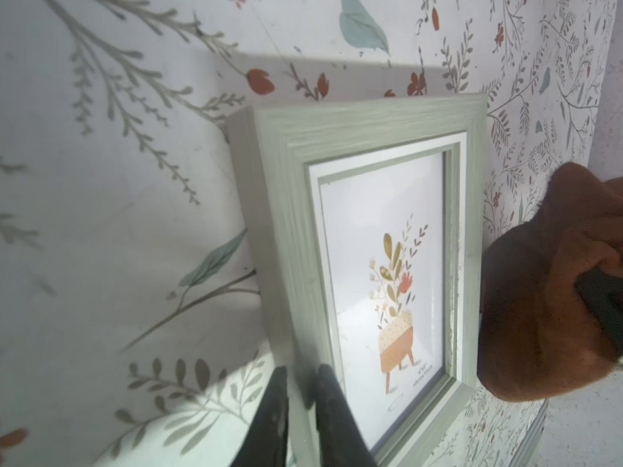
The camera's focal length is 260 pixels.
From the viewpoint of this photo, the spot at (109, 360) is 7.6 centimetres away.
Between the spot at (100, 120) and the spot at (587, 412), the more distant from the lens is the spot at (587, 412).
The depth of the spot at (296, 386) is 9.7 centimetres.
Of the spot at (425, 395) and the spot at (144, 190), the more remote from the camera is the spot at (425, 395).
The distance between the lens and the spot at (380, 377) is 14.3 centimetres.
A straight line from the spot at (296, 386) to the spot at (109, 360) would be 6.0 centimetres long.
